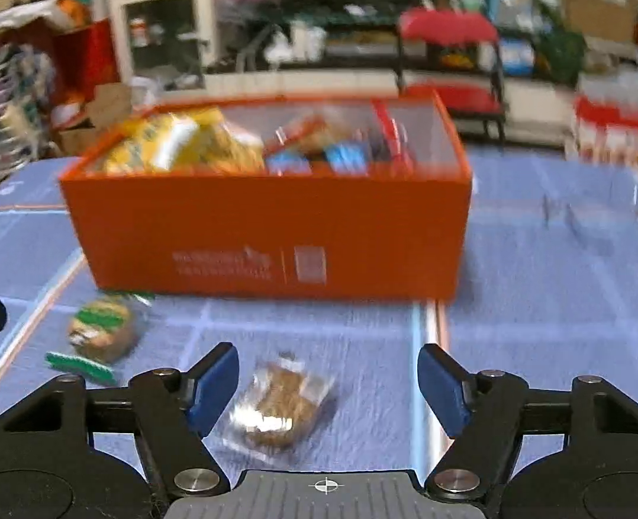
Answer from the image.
**Question:** please estimate depth for point x=577, y=338
In centimetres, please.
**Answer:** approx. 26.6 centimeters

**Question:** Determine the distance from point x=149, y=82 to point x=473, y=210. In centimetres, please.
**Answer:** approx. 148.8 centimeters

**Question:** Need to know the nearer one: point x=291, y=37 or point x=473, y=210.
**Answer:** point x=473, y=210

**Question:** depth from camera for point x=589, y=337
In centimetres, please.
**Answer:** approx. 26.5 centimeters

